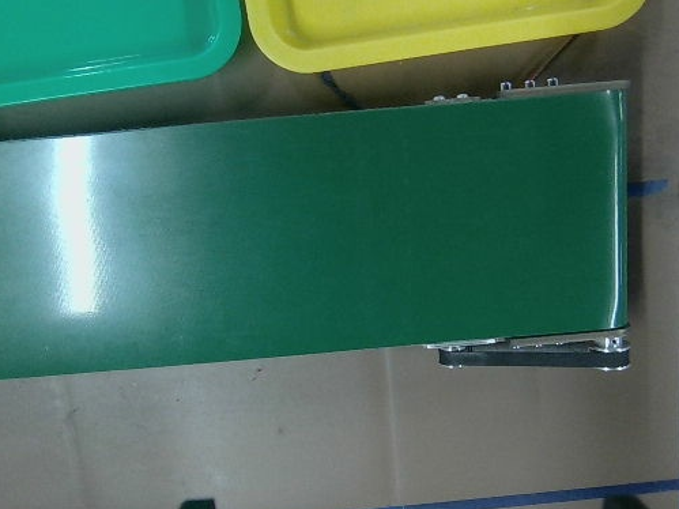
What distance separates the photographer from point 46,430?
19.25 inches

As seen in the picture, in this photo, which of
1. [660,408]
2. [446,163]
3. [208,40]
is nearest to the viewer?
[446,163]

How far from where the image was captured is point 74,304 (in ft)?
1.311

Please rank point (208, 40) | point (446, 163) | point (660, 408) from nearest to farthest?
point (446, 163)
point (208, 40)
point (660, 408)

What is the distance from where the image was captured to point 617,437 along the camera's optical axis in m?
0.485

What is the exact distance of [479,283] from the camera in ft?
1.293

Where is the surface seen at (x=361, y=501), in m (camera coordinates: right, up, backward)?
(0.017, -0.197, -0.495)

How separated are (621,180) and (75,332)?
1.161 feet

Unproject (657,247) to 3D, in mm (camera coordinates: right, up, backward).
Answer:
(237, 6, -459)

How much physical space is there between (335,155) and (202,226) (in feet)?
0.304

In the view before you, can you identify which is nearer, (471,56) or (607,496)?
(471,56)

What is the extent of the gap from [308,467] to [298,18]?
333mm

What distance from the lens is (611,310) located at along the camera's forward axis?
39.6 centimetres

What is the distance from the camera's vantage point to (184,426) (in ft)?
1.597

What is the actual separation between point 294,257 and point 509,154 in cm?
14.6

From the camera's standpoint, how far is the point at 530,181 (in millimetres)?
383

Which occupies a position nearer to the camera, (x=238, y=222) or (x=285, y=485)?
(x=238, y=222)

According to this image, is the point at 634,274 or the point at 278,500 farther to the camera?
the point at 278,500

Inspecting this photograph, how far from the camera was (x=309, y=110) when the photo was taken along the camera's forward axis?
0.449 m

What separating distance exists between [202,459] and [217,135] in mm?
258

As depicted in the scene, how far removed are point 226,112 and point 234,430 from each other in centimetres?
24.0

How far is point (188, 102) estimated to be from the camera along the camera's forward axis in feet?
1.472

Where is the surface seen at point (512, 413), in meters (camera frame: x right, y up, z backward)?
(0.135, -0.124, -0.482)
